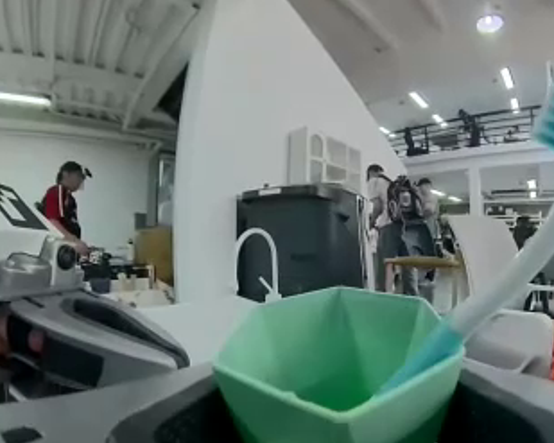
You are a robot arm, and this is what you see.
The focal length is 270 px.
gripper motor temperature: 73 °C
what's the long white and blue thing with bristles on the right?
a toothbrush

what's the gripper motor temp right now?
The gripper motor is at 73 °C.

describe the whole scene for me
A green angular cup sits close to the camera, with a blue and white toothbrush leaning into it from the right. Behind it are a big dark bin and a white wall. There are people on both sides of a large indoor space with ceiling lights.

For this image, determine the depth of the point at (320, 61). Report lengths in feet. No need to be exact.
10 ft

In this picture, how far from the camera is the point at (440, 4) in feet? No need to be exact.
13 ft

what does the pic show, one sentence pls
A close-up of a green cup and a toothbrush in a large indoor workspace with people in the background.

